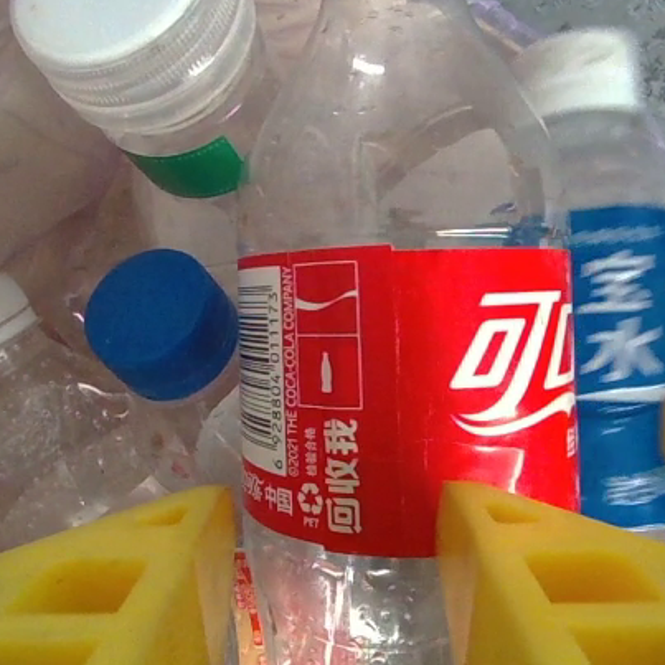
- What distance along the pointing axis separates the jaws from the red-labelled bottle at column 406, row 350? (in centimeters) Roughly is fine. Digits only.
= 1
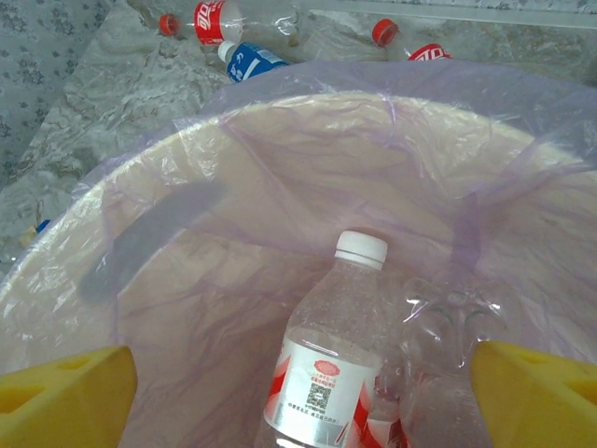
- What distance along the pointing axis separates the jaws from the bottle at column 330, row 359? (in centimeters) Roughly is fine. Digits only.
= 8
